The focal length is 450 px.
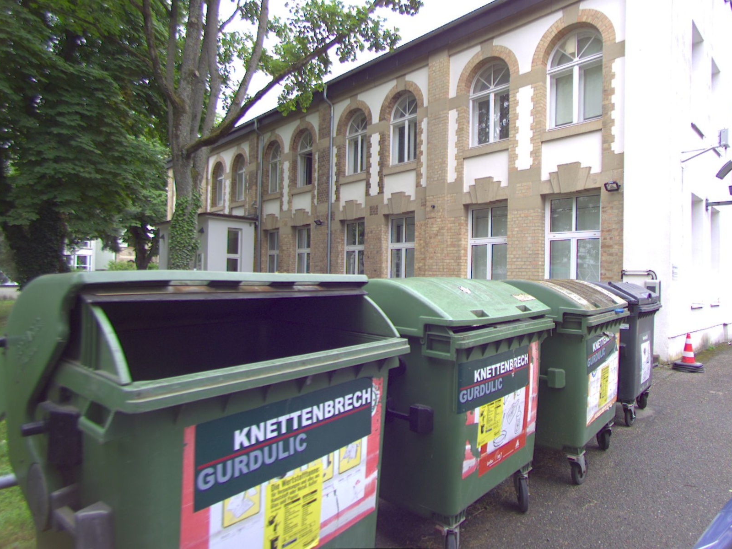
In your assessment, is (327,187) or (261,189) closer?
(327,187)

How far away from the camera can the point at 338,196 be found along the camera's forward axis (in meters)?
15.1

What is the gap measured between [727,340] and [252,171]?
56.5 feet

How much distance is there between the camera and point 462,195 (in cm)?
1144

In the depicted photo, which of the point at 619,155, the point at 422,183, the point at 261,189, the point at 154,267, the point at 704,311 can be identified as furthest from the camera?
the point at 261,189

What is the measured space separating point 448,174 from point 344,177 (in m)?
4.31

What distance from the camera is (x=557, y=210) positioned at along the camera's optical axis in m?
10.4

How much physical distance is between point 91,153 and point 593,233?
1294 centimetres

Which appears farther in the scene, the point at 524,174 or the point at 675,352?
the point at 524,174

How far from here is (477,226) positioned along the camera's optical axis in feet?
39.2

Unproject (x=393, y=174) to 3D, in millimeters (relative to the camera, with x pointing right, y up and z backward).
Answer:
(833, 2831, -13328)

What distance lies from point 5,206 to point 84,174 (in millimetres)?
3668

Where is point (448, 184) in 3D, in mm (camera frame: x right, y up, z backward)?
(2149, 2266, -11732)

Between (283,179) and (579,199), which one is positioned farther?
(283,179)

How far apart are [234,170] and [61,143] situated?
8978 mm

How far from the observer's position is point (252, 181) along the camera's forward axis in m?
19.3

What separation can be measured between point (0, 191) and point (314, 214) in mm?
9304

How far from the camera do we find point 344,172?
50.0ft

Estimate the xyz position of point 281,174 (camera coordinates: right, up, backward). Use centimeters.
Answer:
(-329, 375, -1780)

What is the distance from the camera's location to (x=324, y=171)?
15611 millimetres

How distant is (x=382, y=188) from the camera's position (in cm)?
1362

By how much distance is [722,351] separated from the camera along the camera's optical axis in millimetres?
9522

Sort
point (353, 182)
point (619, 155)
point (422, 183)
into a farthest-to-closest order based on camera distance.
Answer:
point (353, 182), point (422, 183), point (619, 155)
